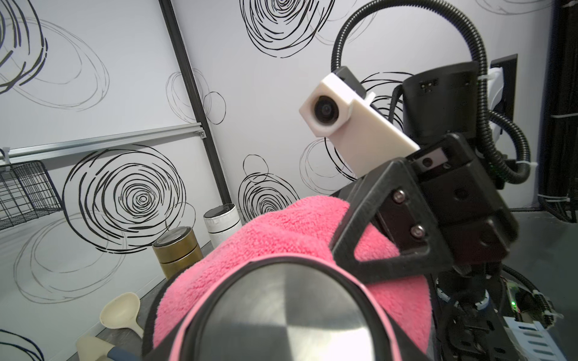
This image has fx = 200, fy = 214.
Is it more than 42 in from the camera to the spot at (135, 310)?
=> No.
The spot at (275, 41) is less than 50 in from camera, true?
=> Yes.
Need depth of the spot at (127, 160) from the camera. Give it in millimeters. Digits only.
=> 613
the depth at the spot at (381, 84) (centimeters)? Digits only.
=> 56.2
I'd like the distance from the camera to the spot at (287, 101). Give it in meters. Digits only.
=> 0.685
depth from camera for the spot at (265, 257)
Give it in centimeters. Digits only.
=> 8.2
